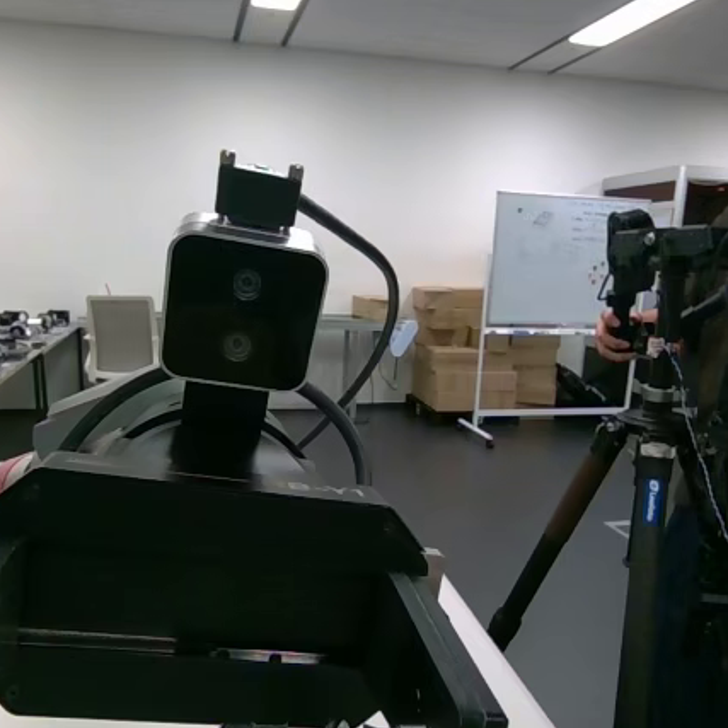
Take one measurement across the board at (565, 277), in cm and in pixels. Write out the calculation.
Physical size ≈ 92.1 cm
Opposite edges: (562, 326), (571, 197)
Size in pixels = √((571 - 562)² + (326 - 197)²) = 129 px
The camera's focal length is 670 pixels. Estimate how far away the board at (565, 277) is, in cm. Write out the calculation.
Depth = focal length × physical size / size in pixels = 670 × 92.1 / 129 = 478.3 cm
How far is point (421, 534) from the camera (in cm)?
329.6
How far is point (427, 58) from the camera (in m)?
5.18
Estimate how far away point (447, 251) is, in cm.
537.9
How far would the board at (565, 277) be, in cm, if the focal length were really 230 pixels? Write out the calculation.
Depth = focal length × physical size / size in pixels = 230 × 92.1 / 129 = 164.2 cm
